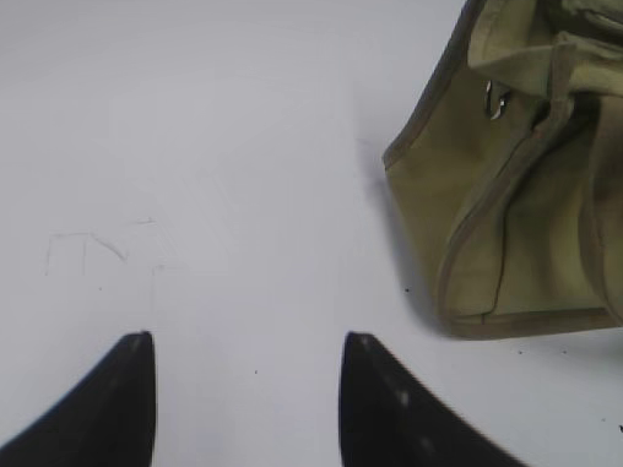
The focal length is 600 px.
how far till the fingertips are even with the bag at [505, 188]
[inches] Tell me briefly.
I'd say 8.0 in.
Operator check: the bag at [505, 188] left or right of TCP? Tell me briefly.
Going by the photo, right.
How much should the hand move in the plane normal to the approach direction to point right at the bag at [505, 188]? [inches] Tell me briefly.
Shift 5.4 in to the right and 1.0 in down.
